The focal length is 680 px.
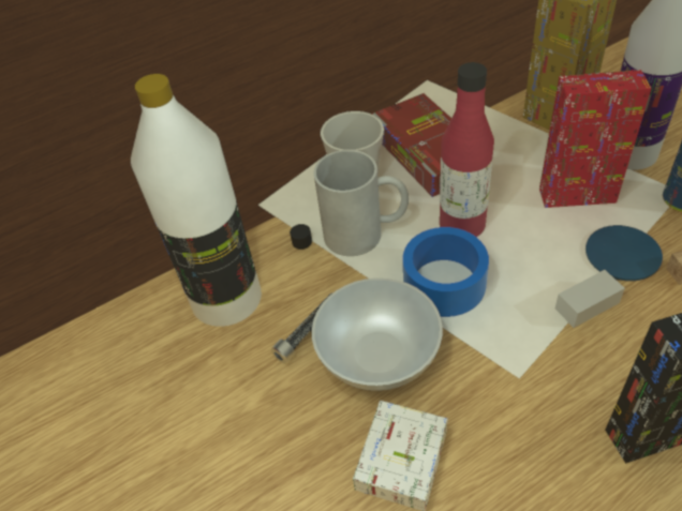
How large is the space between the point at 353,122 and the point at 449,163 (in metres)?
0.196

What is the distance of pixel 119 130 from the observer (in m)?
2.193

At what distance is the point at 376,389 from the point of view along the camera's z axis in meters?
0.690

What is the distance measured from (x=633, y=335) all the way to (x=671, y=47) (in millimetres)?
336

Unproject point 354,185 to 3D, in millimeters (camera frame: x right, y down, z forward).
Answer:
(17, -89, 867)

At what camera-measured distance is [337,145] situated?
0.936 meters

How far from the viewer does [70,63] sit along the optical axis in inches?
98.16

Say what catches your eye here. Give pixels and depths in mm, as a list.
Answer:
- box (592, 137): 800 mm
- block (589, 298): 752 mm
- coaster (624, 253): 820 mm

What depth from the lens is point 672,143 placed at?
3.119 feet

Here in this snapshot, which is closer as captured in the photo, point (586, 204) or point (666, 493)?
point (666, 493)

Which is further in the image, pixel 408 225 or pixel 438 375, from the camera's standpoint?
pixel 408 225

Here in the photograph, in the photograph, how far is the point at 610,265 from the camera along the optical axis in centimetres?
81.0

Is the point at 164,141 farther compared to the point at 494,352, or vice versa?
the point at 494,352

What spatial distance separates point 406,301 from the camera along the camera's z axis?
77.1 centimetres

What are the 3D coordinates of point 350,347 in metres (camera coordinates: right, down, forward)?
(0.010, 0.104, 0.765)

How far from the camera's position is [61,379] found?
2.549 feet

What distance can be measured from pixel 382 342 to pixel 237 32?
2046 millimetres

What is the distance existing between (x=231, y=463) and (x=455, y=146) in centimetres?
41.9
